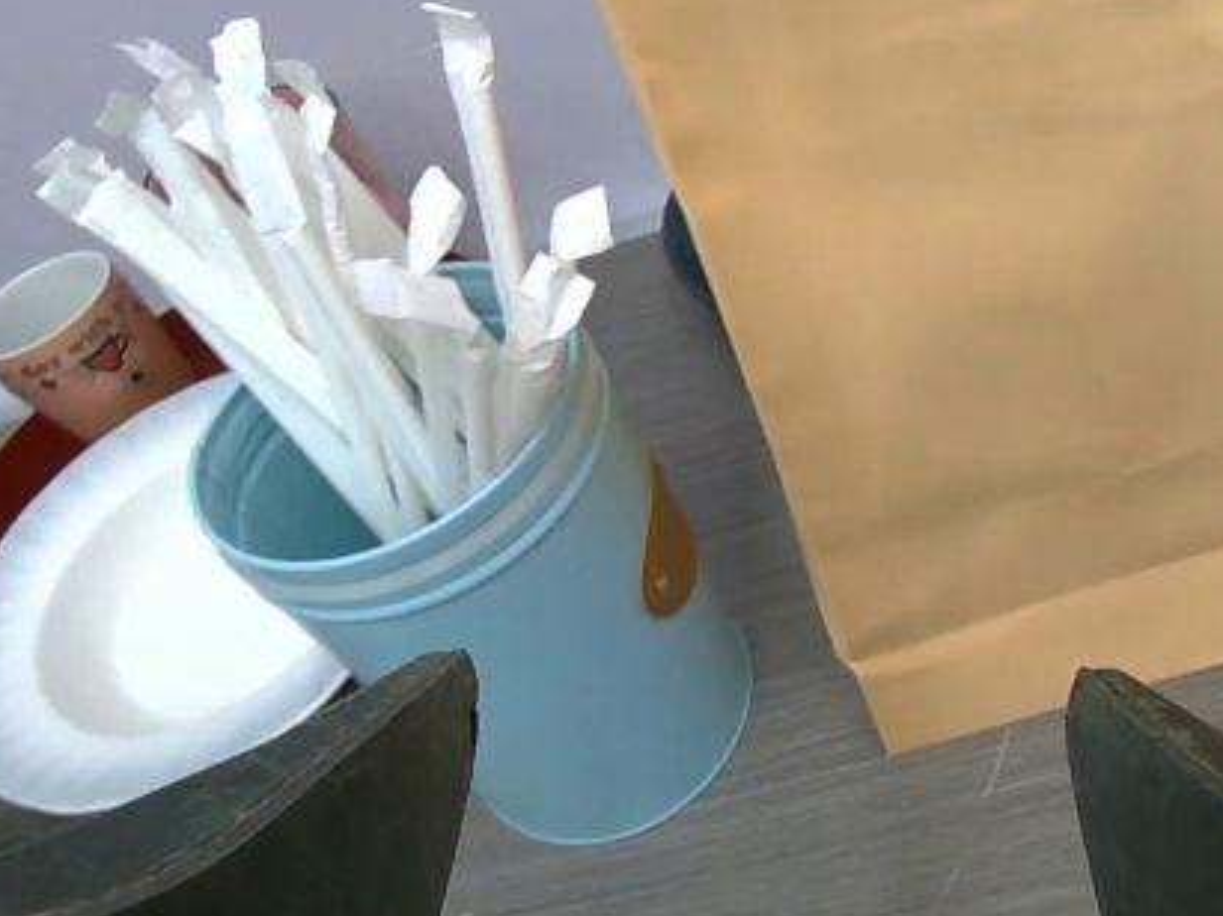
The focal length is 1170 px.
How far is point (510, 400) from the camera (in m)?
0.257
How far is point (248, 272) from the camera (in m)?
0.292
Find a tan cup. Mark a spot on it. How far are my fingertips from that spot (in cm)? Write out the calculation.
Where the fingertips would meet: pixel (765, 698), depth ≈ 14.9 cm
Tan cup: pixel (72, 343), depth ≈ 47.8 cm
Ahead = object depth - fingertip depth = 47.8 - 14.9 = 32.9 cm
Right of the fingertips ≈ -29.3 cm
Down from the fingertips ≈ -10.7 cm
Total distance = √(ahead² + right² + down²) = √(32.9² + (-29.3)² + (-10.7)²) = 45.3 cm
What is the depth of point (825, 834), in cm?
36.1
